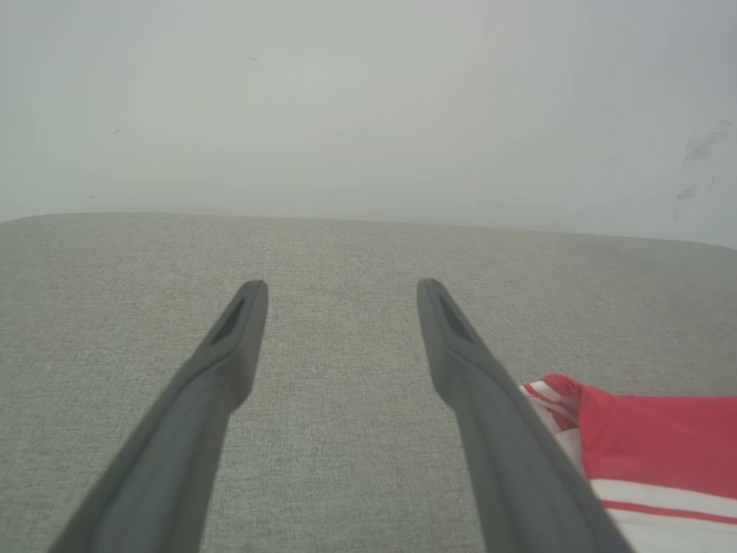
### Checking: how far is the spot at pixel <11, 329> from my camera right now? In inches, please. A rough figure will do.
Maybe 10 in.

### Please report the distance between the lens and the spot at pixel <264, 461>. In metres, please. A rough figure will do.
Maybe 0.20 m.

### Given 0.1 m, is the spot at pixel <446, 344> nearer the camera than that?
yes

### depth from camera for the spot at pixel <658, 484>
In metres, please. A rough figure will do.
Looks like 0.21 m.

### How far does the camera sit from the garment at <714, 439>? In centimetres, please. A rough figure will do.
24 cm, roughly.

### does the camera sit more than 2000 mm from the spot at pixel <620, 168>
no

